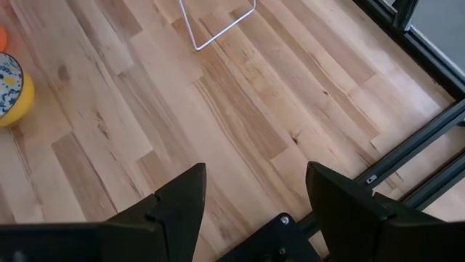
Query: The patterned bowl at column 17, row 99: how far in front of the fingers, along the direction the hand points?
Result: 22.1 cm
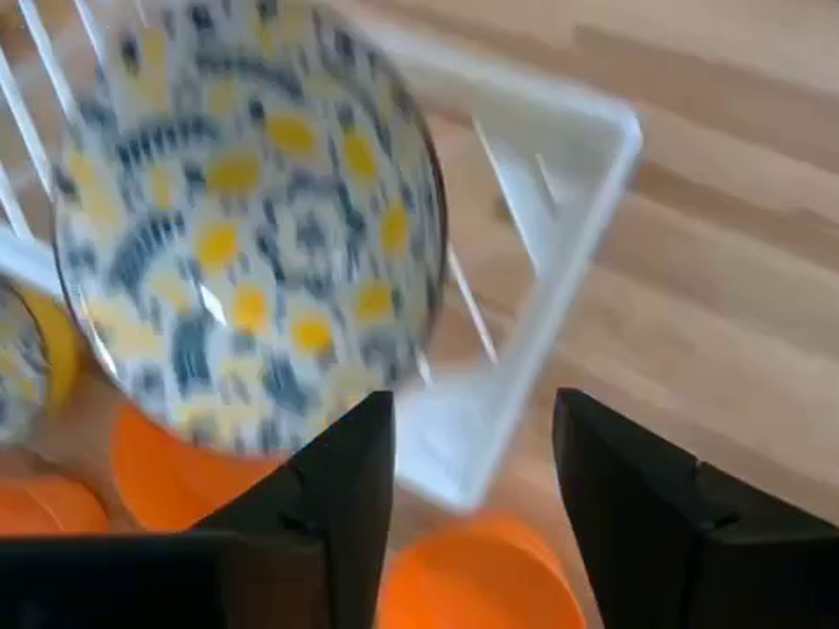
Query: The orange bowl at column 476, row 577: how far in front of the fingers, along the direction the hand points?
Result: 18.3 cm
